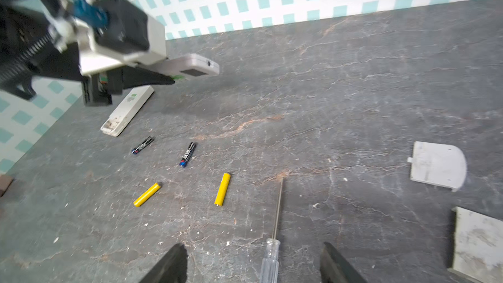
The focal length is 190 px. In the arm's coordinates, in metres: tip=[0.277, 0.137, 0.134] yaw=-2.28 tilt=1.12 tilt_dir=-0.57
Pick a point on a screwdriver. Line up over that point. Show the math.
Screwdriver: pixel (269, 265)
Where the gripper would land: (284, 276)
Error right in the picture ≈ -0.015 m
Error up in the picture ≈ 0.010 m
Picture right, in the arm's axes = (cos(yaw), sin(yaw)) = (cos(-2.28), sin(-2.28)) = (-0.651, -0.759)
Picture up, in the arm's axes = (-sin(yaw), cos(yaw)) = (0.759, -0.651)
Move = error right × picture right + error up × picture up = -0.015 × (-0.651, -0.759) + 0.010 × (0.759, -0.651) = (0.017, 0.005) m
New position = tip + move = (0.277, 0.137) + (0.017, 0.005) = (0.294, 0.142) m
Distance to move = √(0.017² + 0.005²) = 0.018 m
Lined up to begin with (within 0.02 m)? 0.018 < 0.02, so yes
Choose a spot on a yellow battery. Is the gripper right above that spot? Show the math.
Yellow battery: pixel (223, 187)
Where the gripper would land: (284, 276)
Error right in the picture ≈ -0.073 m
Error up in the picture ≈ 0.100 m
Picture right, in the arm's axes = (cos(yaw), sin(yaw)) = (cos(-2.28), sin(-2.28)) = (-0.651, -0.759)
Picture up, in the arm's axes = (-sin(yaw), cos(yaw)) = (0.759, -0.651)
Move = error right × picture right + error up × picture up = -0.073 × (-0.651, -0.759) + 0.100 × (0.759, -0.651) = (0.123, -0.010) m
New position = tip + move = (0.277, 0.137) + (0.123, -0.010) = (0.400, 0.127) m
Distance to move = √(0.123² + (-0.010)²) = 0.123 m
Lined up (within 0.02 m)? 0.123 ≥ 0.02, so no
